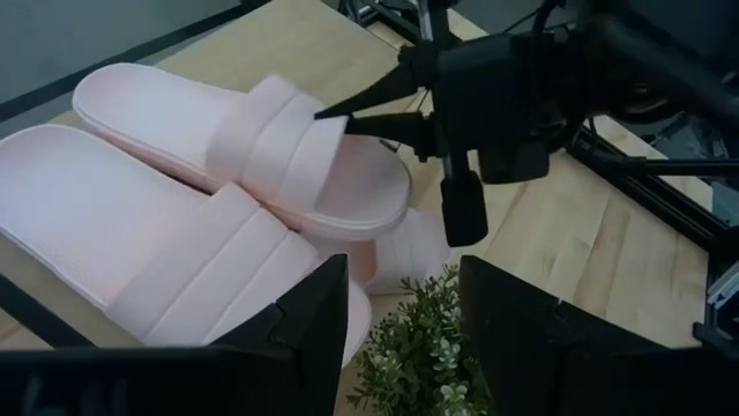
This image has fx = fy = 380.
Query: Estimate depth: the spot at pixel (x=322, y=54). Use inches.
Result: 15.8 inches.
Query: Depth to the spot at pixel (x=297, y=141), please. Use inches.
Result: 9.6 inches.
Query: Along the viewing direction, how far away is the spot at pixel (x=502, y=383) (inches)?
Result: 3.2 inches.
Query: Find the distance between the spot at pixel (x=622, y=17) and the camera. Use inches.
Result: 6.4 inches.
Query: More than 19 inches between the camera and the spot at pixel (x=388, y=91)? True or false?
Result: False.
